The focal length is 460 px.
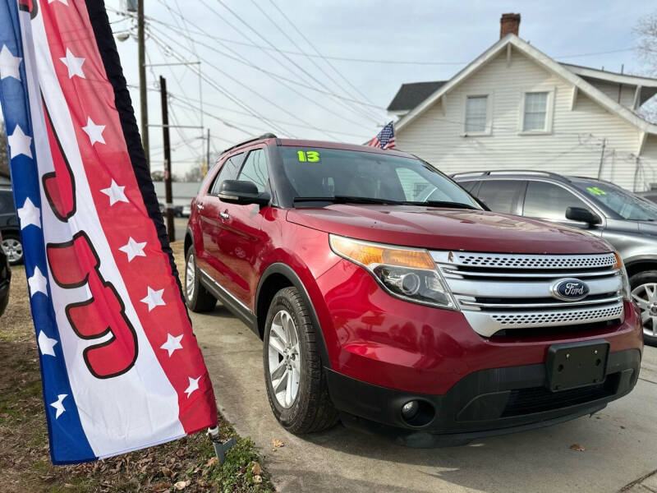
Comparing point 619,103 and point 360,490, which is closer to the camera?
point 360,490

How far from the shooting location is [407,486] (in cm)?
223

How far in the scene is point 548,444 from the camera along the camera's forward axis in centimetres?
267

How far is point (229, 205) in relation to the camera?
12.4 ft

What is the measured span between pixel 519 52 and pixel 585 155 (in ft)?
13.2

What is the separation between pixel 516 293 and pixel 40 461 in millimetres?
2486

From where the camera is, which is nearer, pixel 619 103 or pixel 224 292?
pixel 224 292

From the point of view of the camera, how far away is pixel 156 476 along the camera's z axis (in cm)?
223

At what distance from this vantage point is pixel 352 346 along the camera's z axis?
2.08 metres

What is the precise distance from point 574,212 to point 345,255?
384cm

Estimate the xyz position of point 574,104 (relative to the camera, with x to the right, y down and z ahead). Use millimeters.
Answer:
(7785, -4484, 14477)

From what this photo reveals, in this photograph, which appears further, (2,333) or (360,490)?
(2,333)

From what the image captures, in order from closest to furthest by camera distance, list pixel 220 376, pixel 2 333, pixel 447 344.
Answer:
pixel 447 344, pixel 220 376, pixel 2 333

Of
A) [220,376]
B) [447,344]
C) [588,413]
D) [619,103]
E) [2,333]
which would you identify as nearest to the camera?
[447,344]

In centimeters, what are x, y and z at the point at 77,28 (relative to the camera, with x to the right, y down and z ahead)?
(-106, -92, 193)

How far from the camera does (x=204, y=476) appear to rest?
221 cm

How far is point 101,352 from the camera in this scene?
197 cm

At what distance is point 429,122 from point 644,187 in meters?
6.88

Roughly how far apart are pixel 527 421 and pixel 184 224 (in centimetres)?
2887

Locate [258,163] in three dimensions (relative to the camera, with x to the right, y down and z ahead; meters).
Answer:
(-0.55, -0.65, 3.60)

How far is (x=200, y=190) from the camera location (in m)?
5.04

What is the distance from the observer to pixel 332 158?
3.47 meters

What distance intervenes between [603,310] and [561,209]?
353 cm
